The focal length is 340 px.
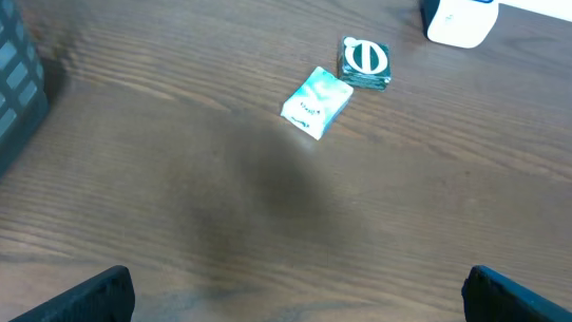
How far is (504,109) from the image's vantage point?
46.5cm

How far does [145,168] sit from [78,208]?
0.067 m

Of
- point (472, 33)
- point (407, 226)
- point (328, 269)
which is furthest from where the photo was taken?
point (472, 33)

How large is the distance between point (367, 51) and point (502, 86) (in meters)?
0.219

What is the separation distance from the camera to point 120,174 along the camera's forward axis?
33.3cm

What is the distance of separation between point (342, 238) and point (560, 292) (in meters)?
0.245

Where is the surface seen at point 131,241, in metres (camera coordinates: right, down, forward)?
(-0.137, 0.071, 0.307)

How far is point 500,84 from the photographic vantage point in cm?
48.7

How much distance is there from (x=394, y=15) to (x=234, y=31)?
24.8 cm

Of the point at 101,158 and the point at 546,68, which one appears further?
the point at 546,68

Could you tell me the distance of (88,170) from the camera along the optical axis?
0.330 meters

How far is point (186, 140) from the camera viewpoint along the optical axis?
362 mm

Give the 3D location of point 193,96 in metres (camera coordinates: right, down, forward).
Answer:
(-0.104, -0.072, 0.389)

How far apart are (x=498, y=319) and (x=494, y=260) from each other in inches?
13.39

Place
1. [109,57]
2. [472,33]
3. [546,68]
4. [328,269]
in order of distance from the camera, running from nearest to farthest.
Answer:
[328,269] < [109,57] < [472,33] < [546,68]

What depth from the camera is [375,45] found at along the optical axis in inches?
17.45

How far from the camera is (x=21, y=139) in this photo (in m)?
0.322

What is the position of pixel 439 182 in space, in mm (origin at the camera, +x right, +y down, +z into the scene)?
(178, 25, 391)

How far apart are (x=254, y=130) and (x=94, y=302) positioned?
307 mm

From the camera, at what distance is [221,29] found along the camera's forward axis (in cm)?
44.4

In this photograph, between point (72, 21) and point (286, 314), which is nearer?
point (286, 314)

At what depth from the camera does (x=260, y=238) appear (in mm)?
327

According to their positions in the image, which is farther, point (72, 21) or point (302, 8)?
point (302, 8)
